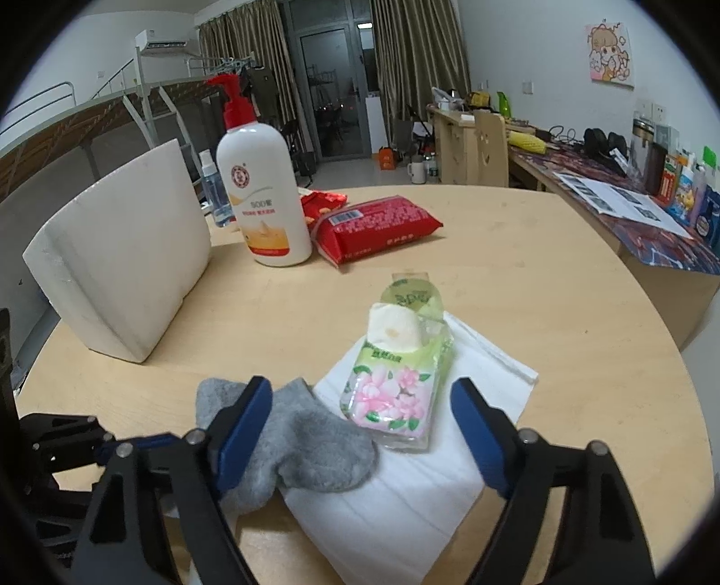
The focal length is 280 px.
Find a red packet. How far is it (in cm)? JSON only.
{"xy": [361, 230], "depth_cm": 24.3}
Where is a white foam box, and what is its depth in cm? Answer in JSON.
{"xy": [141, 242], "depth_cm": 18.7}
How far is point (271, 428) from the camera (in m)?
0.128
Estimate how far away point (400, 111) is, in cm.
262.1
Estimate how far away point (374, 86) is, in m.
2.621
